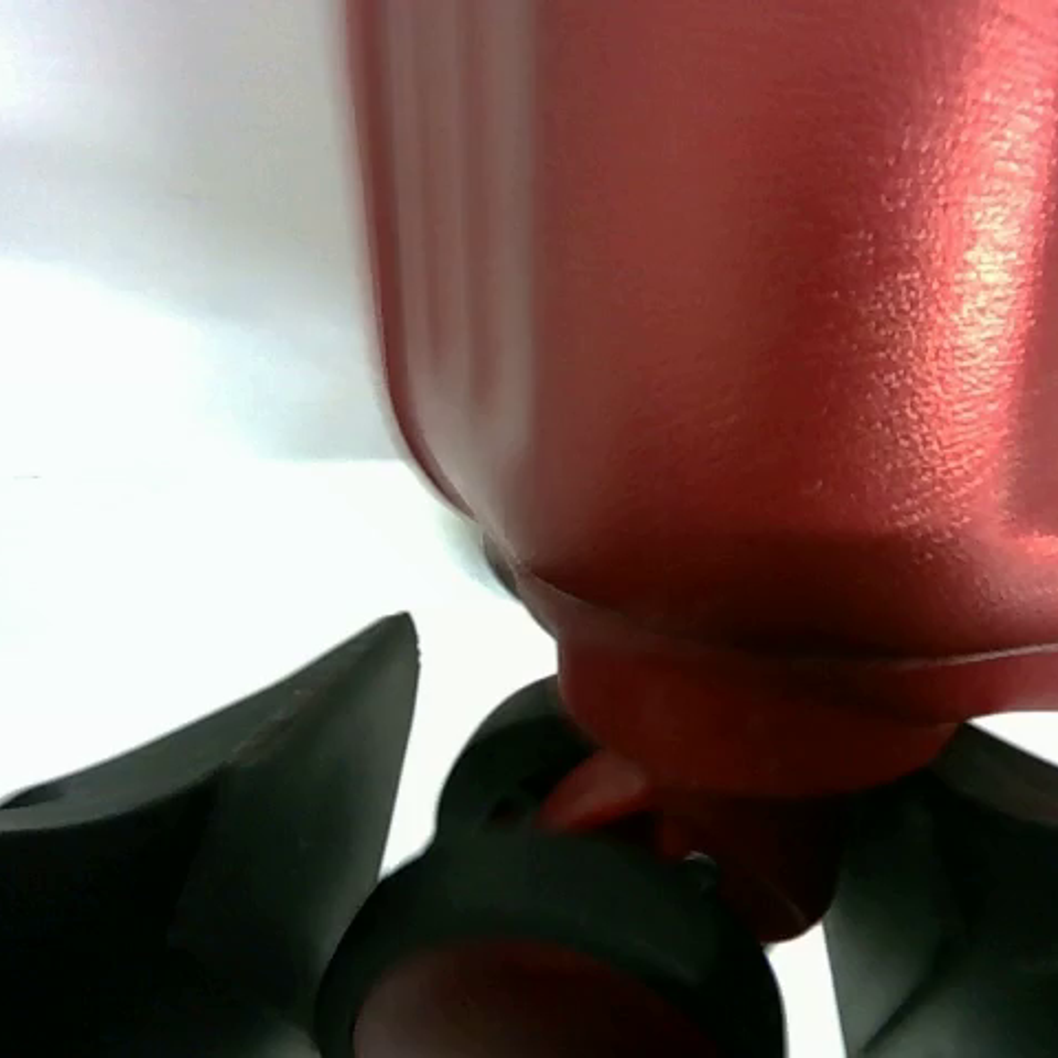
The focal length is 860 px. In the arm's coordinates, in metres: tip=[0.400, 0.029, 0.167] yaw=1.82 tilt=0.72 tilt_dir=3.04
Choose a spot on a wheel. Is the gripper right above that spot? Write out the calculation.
Wheel: at (541, 926)
Where the gripper would land: (595, 642)
Error right in the image: about -0.023 m
Error up in the image: about -0.005 m
Image right, in the arm's axes = (cos(yaw), sin(yaw)) = (cos(1.82), sin(1.82)) = (-0.247, 0.969)
Image up, in the arm's axes = (-sin(yaw), cos(yaw)) = (-0.969, -0.247)
Move = error right * image right + error up * image up = -0.023 * (-0.247, 0.969) + (-0.005) * (-0.969, -0.247) = (0.011, -0.021) m
New position = tip + move = (0.400, 0.029) + (0.011, -0.021) = (0.411, 0.008) m
Length of the move = sqrt(0.011^2 + (-0.021)^2) = 0.024 m
Lined up (within 0.02 m)? 0.024 >= 0.02, so no
